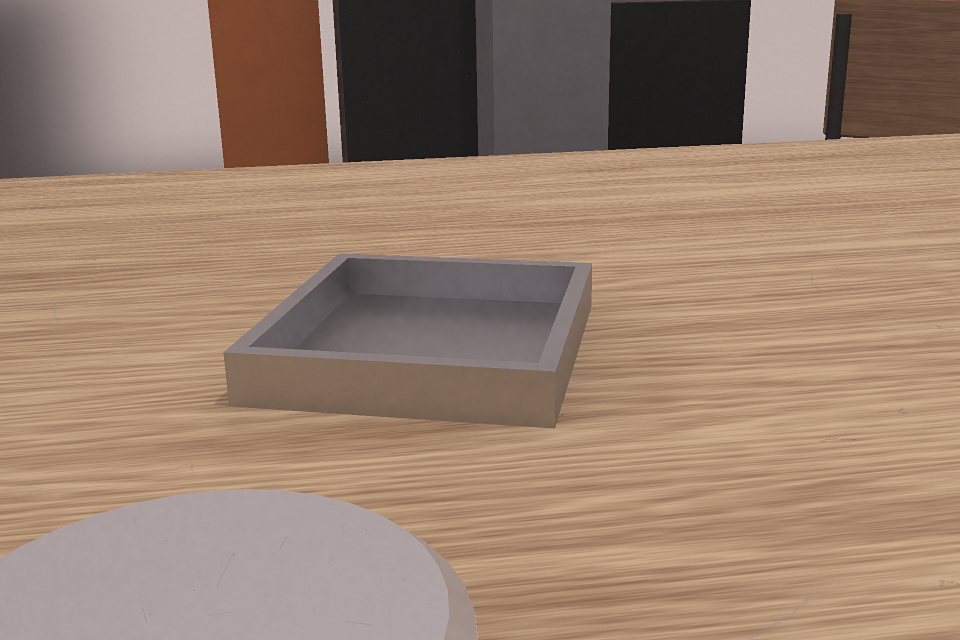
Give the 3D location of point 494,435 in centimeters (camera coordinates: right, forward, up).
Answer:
(0.4, 29.0, -3.2)

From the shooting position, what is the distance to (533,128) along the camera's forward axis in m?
1.856

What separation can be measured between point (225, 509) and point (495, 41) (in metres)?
1.693

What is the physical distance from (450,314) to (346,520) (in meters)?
0.201

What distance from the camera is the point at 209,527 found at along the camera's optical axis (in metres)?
0.178

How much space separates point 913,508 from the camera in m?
0.248

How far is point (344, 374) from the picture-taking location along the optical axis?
30.0cm

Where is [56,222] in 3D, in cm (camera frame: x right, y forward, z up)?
(-21.3, 53.0, 4.9)

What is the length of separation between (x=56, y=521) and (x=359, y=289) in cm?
17.1

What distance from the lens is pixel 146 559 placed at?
0.169 m

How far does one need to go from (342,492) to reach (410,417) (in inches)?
1.77

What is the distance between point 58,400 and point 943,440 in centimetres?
25.4

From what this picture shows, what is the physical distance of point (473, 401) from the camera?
0.295m

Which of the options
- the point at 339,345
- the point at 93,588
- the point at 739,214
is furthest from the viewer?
the point at 739,214

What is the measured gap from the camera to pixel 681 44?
10.819ft

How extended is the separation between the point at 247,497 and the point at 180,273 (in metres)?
0.273

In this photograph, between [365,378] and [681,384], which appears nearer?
[365,378]

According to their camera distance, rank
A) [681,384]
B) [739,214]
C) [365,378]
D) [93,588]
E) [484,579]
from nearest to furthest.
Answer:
[93,588]
[484,579]
[365,378]
[681,384]
[739,214]

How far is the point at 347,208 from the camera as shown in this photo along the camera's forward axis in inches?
21.55

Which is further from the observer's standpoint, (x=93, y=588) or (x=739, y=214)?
(x=739, y=214)

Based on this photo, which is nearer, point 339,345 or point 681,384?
point 681,384

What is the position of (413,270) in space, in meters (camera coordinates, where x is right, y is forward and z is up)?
(-0.025, 0.394, 0.019)

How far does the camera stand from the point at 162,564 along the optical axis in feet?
0.549
